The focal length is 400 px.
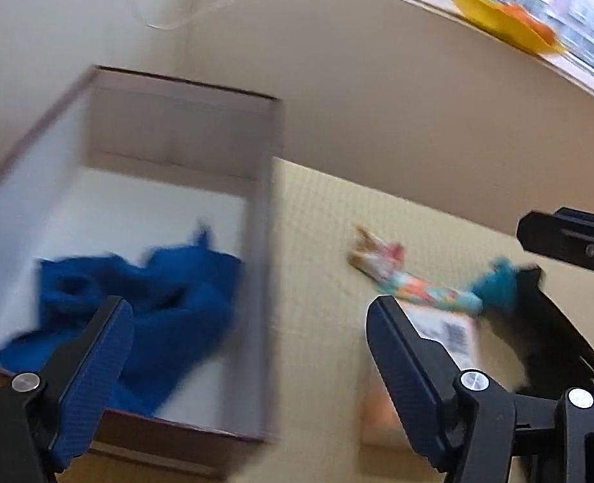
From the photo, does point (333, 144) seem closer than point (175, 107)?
No

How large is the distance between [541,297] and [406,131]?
0.461 meters

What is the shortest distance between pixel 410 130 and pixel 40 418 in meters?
0.743

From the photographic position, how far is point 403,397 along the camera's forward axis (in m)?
0.090

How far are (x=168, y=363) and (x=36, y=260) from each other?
0.472 ft

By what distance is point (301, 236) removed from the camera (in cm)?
38.2

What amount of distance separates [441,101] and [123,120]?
0.557 m

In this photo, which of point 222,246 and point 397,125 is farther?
point 397,125

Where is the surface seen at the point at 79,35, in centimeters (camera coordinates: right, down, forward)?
(-24.7, -23.4, 36.3)

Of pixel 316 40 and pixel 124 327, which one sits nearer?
pixel 124 327

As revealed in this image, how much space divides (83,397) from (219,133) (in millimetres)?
320

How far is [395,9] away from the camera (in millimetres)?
572

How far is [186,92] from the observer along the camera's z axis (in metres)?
0.332

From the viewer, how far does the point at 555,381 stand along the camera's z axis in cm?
30.7

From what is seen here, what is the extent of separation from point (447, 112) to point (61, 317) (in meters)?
0.691

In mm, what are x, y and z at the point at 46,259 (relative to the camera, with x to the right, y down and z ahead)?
(-198, 19, 274)

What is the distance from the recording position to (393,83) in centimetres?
65.8

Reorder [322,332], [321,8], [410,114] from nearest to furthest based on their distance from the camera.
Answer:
1. [322,332]
2. [321,8]
3. [410,114]

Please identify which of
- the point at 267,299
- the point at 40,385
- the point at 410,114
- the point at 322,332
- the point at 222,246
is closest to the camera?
the point at 40,385

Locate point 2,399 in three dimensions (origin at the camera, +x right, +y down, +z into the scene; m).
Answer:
(-0.059, 0.035, 0.061)

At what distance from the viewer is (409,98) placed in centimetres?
67.2

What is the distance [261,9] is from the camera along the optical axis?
602 mm

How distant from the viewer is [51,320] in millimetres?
217
